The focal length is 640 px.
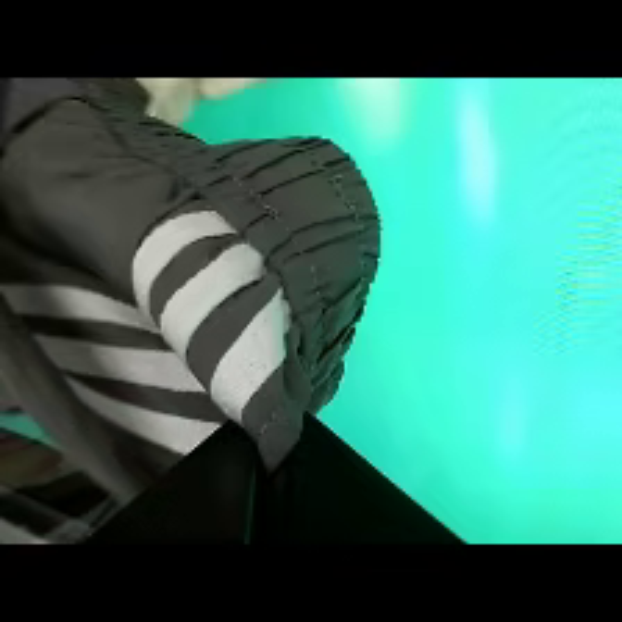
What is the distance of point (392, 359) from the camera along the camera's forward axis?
262 millimetres

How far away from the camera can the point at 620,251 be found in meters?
0.210

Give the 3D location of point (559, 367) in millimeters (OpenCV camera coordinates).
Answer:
(103, 8, 228)

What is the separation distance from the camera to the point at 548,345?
228mm

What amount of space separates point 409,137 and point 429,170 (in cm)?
1.5

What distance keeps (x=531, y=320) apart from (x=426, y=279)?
41mm

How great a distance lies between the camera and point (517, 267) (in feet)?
0.740

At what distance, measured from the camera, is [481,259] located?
23.1 centimetres

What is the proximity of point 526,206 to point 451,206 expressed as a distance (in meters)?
0.025

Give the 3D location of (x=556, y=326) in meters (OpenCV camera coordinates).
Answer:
(0.101, -0.007, 0.225)

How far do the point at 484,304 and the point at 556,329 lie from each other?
2.6 cm

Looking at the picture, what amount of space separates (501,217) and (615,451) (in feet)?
0.299

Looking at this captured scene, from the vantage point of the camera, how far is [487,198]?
0.739 feet

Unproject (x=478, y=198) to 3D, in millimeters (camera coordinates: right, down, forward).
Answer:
(74, -52, 226)

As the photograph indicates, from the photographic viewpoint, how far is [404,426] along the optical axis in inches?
10.52

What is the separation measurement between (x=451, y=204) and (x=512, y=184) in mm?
21

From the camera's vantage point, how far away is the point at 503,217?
22.3cm

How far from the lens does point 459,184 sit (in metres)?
0.228
